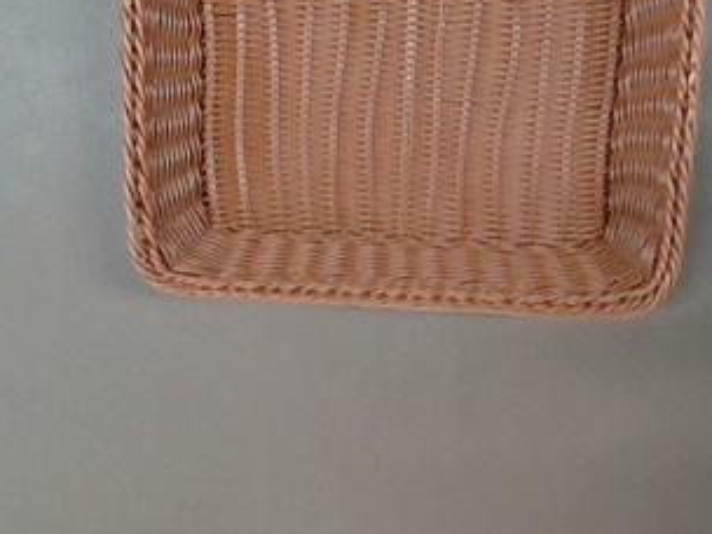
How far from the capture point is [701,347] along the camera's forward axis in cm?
61.9

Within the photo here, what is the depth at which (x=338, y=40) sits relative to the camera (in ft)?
1.965

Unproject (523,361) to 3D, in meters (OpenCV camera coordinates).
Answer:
(0.117, 0.066, 0.628)

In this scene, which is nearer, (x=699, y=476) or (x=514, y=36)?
(x=514, y=36)

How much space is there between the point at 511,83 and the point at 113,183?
275mm

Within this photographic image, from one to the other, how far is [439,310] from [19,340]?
294mm

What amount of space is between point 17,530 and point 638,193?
1.637 feet

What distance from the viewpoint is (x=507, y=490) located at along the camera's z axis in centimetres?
64.3

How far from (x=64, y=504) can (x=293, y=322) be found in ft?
0.715

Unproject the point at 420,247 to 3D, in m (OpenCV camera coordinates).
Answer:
(0.044, -0.013, 0.612)

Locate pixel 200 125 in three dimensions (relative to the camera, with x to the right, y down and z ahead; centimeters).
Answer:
(-10.3, -9.4, 61.1)

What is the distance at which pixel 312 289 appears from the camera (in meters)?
0.569

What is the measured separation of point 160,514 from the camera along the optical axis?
65.9 centimetres

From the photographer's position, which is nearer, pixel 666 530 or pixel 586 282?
pixel 586 282

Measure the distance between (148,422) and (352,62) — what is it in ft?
0.947

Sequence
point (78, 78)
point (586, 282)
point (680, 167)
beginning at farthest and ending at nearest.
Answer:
point (78, 78)
point (586, 282)
point (680, 167)

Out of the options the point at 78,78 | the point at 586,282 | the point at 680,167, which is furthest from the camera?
the point at 78,78

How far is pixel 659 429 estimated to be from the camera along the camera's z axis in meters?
0.630

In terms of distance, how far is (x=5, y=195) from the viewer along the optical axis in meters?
0.627

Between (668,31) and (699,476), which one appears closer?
(668,31)

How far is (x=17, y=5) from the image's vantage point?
1.988 ft

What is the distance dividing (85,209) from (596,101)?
350 millimetres

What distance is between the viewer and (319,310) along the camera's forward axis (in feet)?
2.067
